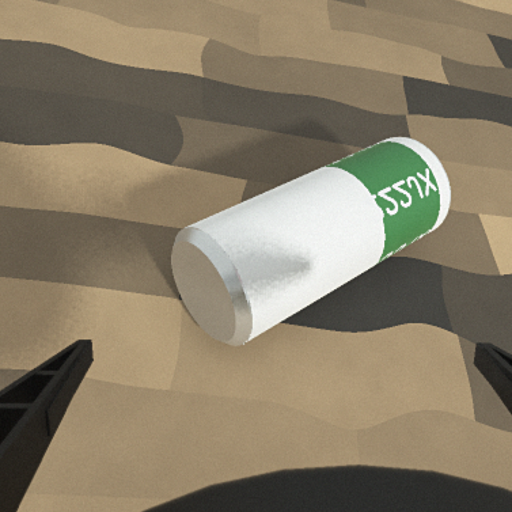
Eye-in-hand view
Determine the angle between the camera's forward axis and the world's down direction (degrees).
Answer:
38
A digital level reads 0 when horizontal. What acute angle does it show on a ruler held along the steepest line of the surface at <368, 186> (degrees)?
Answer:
7
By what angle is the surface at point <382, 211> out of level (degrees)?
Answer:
34
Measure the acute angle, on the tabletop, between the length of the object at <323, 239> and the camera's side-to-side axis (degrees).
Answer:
38
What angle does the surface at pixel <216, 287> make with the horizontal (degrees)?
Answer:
90
